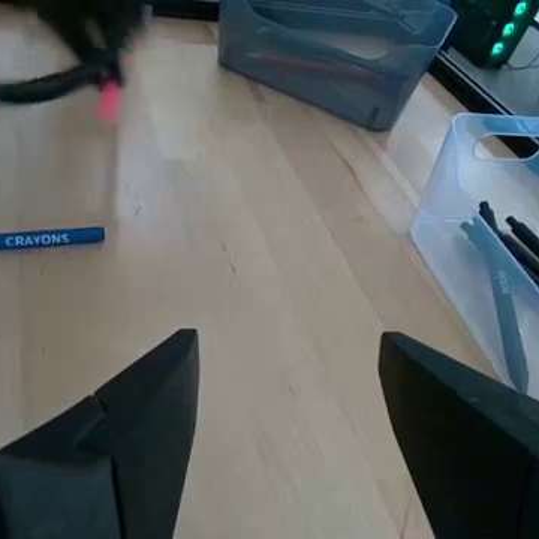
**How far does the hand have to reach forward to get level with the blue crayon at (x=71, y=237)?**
The blue crayon at (x=71, y=237): 6.4 inches.

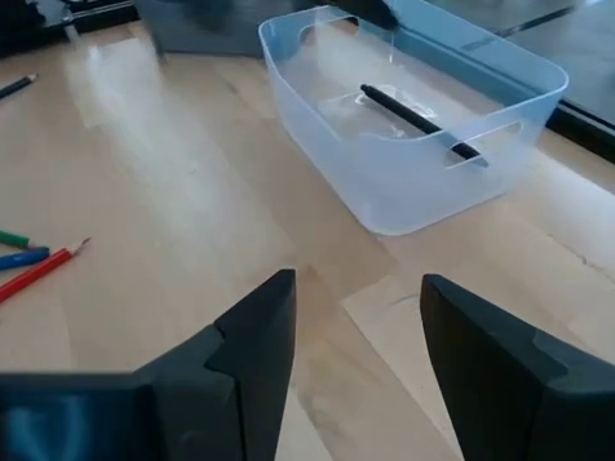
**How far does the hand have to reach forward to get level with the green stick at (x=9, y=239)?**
The green stick at (x=9, y=239): 6.6 inches.

